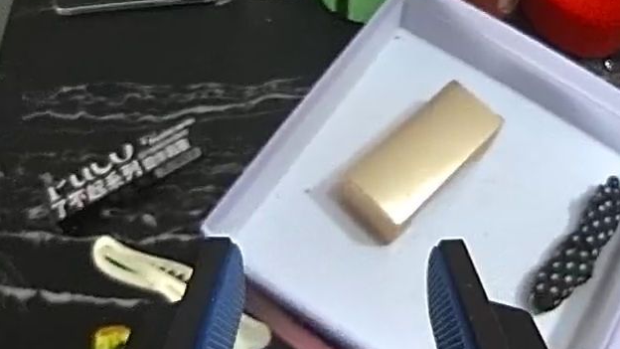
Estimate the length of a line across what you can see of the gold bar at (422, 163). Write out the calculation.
Physical size ≈ 4.5 cm
Opposite edges: (390, 130), (443, 184)
Apparent size = sqrt((443 - 390)^2 + (184 - 130)^2) = 76 px
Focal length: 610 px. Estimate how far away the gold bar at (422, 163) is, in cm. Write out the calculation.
Depth = focal length * physical size / apparent size = 610 * 4.5 / 76 = 36.1 cm
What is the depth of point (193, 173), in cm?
39.5
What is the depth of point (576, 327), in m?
0.340
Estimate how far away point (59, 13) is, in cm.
46.0
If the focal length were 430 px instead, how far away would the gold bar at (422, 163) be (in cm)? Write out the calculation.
Depth = focal length * physical size / apparent size = 430 * 4.5 / 76 = 25.5 cm
